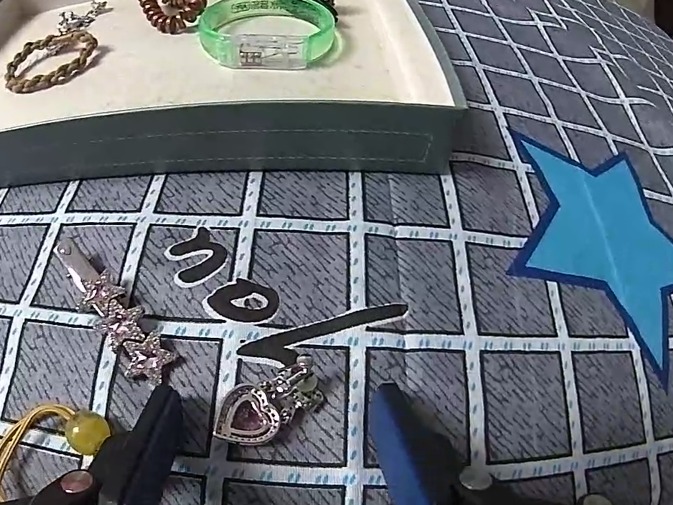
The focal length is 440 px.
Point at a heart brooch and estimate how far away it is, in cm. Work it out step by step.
Position in the image: (255, 412)
Endpoints: (213, 433), (317, 381)
Size in pixels = √((317 − 213)² + (433 − 381)²) = 116 px
Actual size ≈ 3.4 cm
Distance = focal length × actual size / size in pixels = 440 × 3.4 / 116 = 12.9 cm
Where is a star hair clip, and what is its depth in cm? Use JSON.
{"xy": [148, 358], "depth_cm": 13.1}
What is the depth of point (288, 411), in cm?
12.5
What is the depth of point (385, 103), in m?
0.14
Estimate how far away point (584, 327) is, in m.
0.14
